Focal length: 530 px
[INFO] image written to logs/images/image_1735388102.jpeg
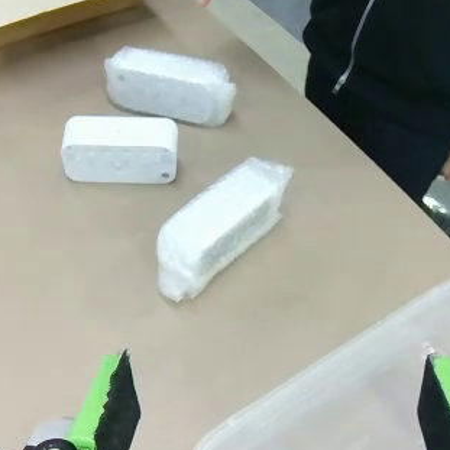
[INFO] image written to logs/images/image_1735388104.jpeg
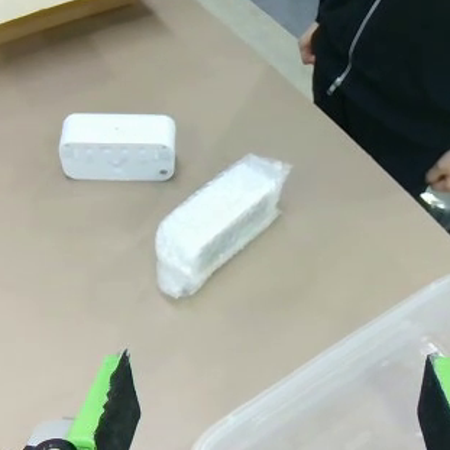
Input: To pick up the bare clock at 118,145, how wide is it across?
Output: I'd say 7.9 centimeters.
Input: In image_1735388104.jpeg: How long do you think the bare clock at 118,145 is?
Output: Roughly 13.2 centimeters.
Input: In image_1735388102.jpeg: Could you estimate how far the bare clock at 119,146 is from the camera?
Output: Its depth is about 57.7 centimeters.
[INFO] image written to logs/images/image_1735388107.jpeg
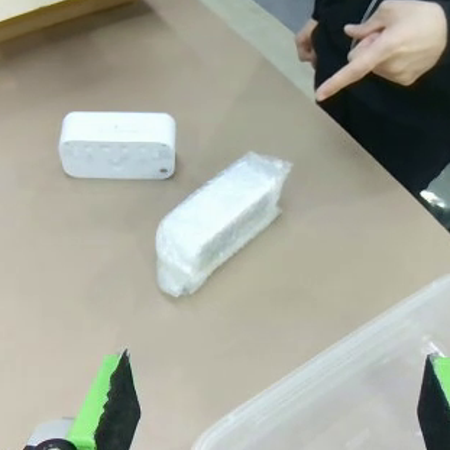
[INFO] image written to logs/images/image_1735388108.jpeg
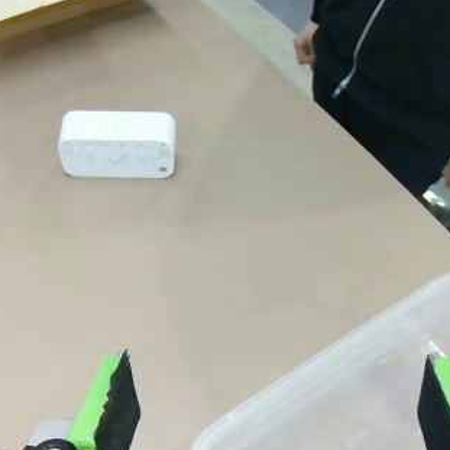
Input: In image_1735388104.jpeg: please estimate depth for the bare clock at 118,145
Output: Around 57.9 centimeters.
